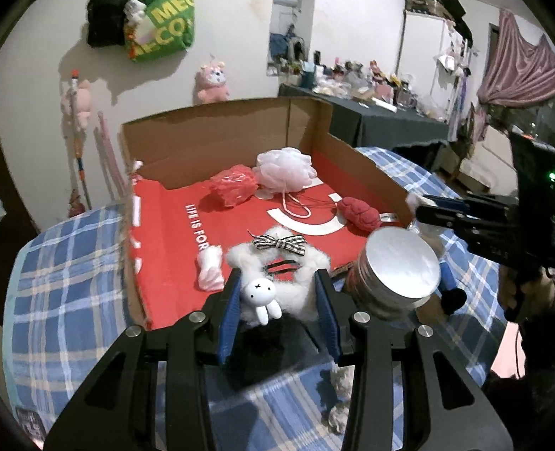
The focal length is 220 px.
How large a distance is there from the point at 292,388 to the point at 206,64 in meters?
1.28

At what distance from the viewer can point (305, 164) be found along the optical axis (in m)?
0.32

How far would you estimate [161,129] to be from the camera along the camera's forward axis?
0.890 ft

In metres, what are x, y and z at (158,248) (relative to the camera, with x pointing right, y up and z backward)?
(-0.140, -0.028, -0.230)

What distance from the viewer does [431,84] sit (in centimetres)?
120.3

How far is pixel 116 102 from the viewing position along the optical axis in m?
0.75

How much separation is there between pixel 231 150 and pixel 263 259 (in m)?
0.29

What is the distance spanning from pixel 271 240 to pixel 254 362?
0.13 m

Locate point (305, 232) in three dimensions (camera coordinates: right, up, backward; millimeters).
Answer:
(38, -9, -298)

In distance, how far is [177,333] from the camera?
2.59 inches

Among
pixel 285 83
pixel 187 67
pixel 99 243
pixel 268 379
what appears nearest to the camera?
pixel 268 379

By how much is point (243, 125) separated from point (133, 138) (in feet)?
0.60

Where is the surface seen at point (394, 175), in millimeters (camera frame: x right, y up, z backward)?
(275, 116, -453)

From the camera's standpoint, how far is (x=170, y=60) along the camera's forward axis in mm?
767

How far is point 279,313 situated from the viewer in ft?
0.34

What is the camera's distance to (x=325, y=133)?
39.3 cm

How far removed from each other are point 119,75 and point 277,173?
1.07m

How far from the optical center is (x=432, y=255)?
0.12m

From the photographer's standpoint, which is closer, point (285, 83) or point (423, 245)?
point (423, 245)

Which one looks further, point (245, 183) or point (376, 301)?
point (245, 183)

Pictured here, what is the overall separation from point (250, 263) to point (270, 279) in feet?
0.04

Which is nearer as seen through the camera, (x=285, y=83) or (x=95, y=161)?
(x=95, y=161)

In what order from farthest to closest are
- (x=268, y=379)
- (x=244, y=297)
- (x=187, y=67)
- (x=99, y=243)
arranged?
(x=187, y=67) → (x=99, y=243) → (x=268, y=379) → (x=244, y=297)
